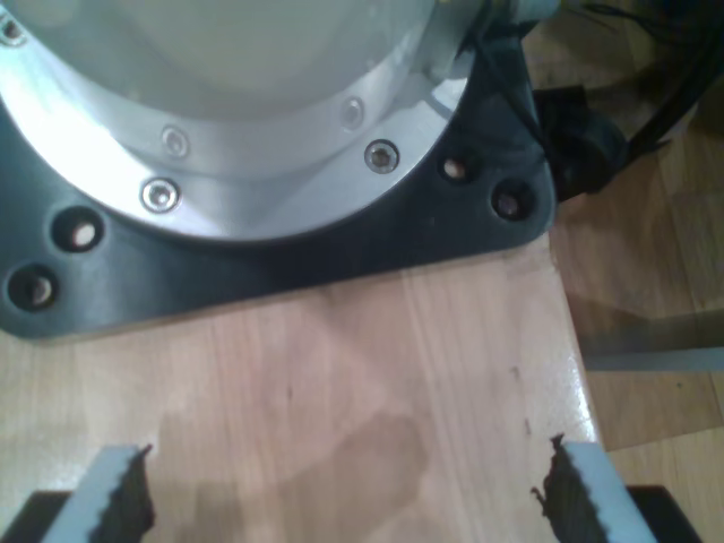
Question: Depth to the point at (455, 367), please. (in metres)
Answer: 0.180 m.

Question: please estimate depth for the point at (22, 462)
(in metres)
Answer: The depth is 0.167 m.

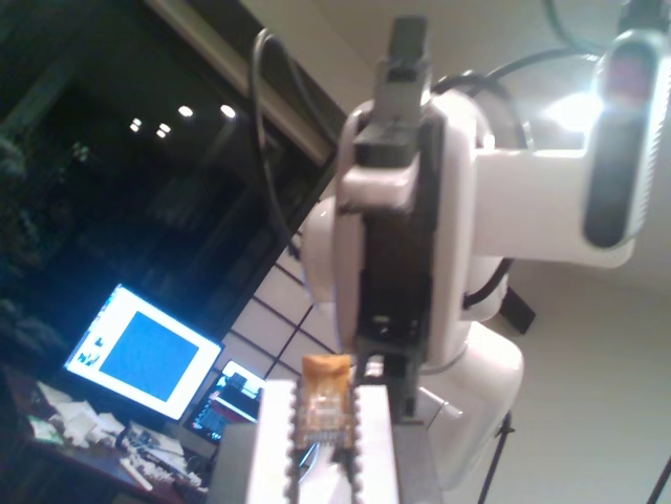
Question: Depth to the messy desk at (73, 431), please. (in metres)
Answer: 1.819 m.

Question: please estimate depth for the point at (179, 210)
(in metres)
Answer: The depth is 2.949 m.

